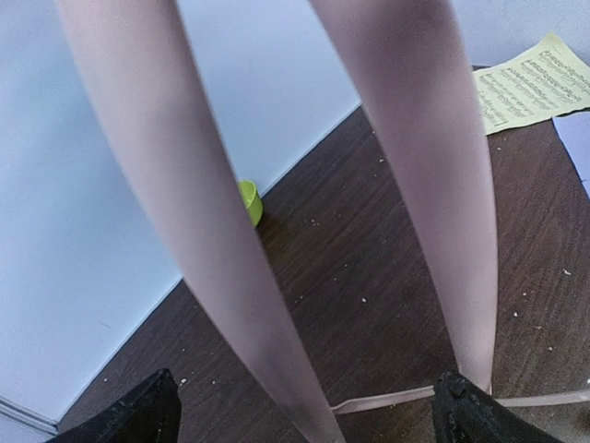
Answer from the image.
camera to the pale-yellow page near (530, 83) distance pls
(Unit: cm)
I'd say 38.4cm.
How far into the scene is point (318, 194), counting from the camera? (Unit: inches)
It's about 18.2in away.
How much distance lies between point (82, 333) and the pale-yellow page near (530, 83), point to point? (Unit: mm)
About 894mm.
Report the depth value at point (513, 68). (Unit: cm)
42.7cm, roughly.
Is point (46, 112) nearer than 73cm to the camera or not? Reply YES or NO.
YES
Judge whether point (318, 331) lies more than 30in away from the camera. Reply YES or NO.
NO
